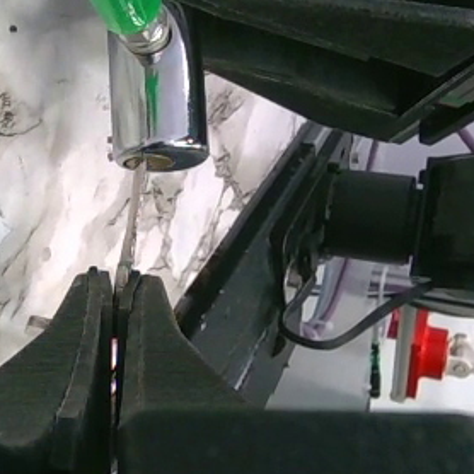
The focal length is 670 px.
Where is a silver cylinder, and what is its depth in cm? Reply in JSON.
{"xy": [156, 87], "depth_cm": 14.4}
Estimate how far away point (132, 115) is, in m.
0.14
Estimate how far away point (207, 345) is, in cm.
31.9
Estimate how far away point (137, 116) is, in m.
0.14
